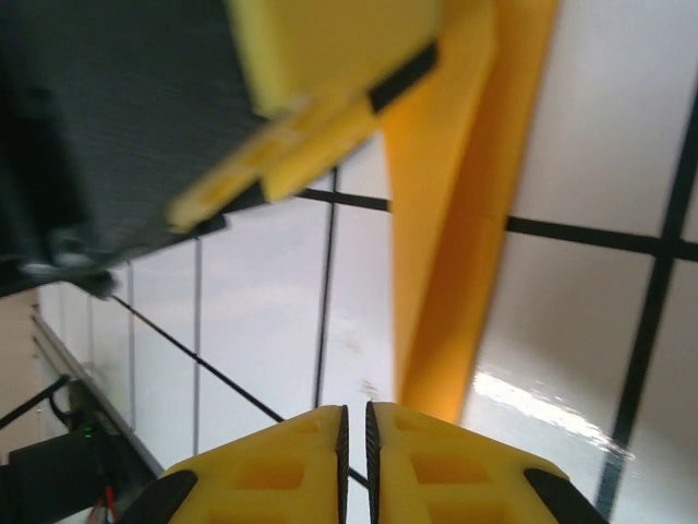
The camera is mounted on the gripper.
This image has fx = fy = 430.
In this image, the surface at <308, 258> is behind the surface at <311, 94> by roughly 0.11 meters.
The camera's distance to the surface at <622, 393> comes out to 0.10 meters.
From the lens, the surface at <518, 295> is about 0.11 meters away.
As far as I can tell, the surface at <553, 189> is 0.10 meters from the camera.
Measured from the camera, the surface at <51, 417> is 0.56 meters away.
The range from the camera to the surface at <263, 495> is 0.06 meters.
